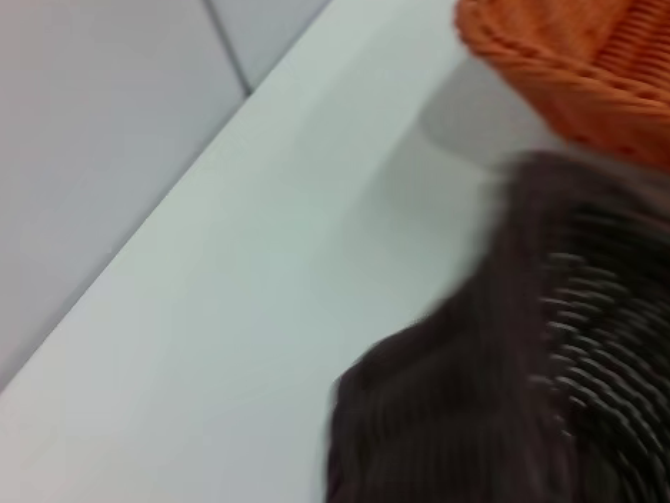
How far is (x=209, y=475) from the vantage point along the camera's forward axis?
405 millimetres

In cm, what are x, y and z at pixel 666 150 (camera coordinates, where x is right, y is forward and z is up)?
(14.4, 39.0, 4.4)

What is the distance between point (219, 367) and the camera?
43.4cm

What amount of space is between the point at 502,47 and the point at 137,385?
241mm

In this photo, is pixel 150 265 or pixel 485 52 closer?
pixel 485 52

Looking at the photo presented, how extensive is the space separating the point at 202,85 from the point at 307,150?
73 mm

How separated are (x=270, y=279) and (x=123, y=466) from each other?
0.118 meters

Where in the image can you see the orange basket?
(637, 16)

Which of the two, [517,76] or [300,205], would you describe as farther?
[300,205]

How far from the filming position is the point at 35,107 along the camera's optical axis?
0.408m

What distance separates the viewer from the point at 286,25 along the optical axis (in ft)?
1.781

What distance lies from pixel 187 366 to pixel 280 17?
22.9cm

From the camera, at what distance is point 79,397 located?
1.470 feet

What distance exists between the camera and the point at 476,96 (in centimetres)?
48.6

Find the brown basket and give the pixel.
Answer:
(552, 430)

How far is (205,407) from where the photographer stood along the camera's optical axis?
425 mm

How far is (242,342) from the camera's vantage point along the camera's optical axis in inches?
17.27

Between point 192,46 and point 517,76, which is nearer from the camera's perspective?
point 517,76

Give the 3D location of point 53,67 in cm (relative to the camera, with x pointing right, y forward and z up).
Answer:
(-13.4, 40.8, 8.8)
